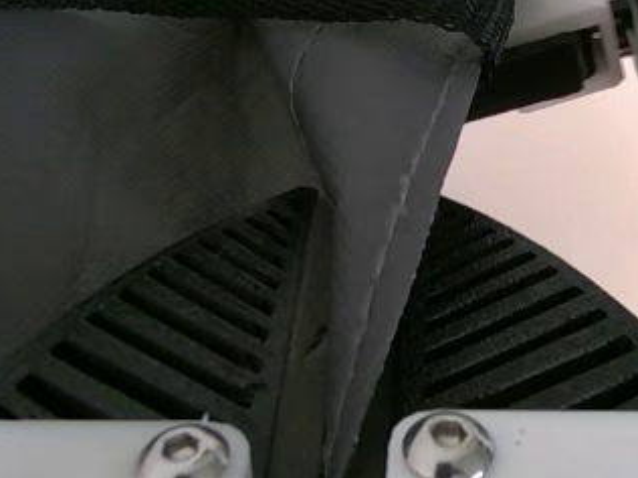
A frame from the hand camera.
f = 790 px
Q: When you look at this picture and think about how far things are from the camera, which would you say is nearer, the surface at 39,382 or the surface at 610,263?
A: surface at 39,382
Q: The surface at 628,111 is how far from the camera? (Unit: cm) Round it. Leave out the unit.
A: 45
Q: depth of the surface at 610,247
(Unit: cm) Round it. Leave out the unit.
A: 43
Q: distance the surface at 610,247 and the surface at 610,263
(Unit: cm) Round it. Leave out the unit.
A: 1
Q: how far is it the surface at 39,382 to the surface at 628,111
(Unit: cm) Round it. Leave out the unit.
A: 44
